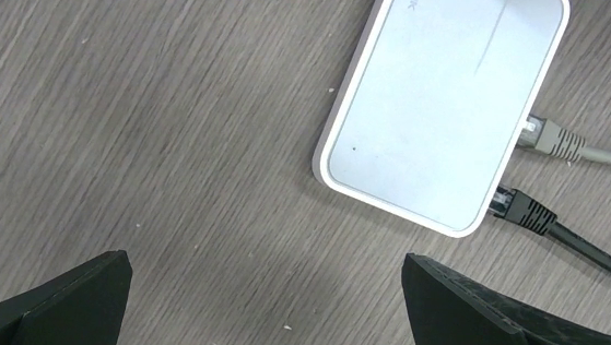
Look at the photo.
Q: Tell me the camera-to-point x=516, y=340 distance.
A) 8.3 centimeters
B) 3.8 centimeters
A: A)
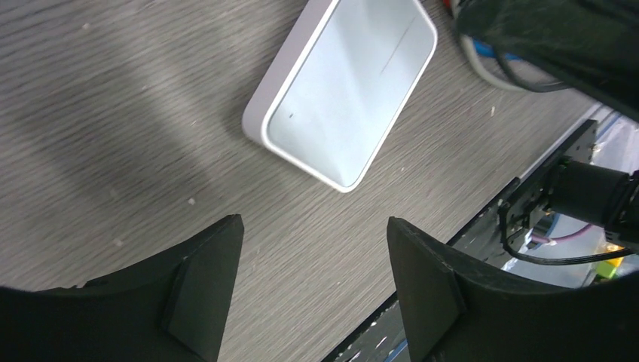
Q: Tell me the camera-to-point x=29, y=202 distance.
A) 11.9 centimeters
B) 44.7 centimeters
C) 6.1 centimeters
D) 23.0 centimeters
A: A)
